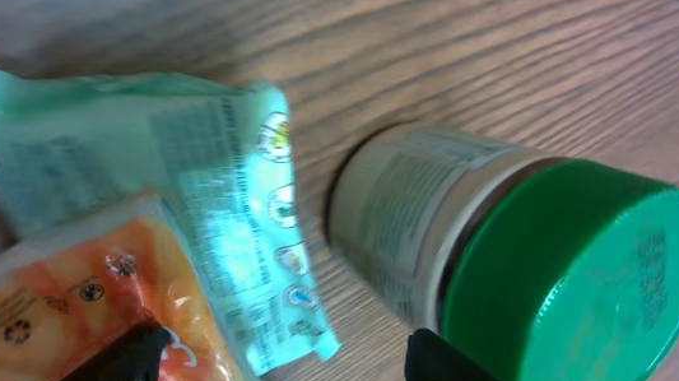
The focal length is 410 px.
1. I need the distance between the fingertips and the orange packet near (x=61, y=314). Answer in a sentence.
The Euclidean distance from the gripper fingertips to the orange packet near (x=61, y=314) is 51 millimeters.
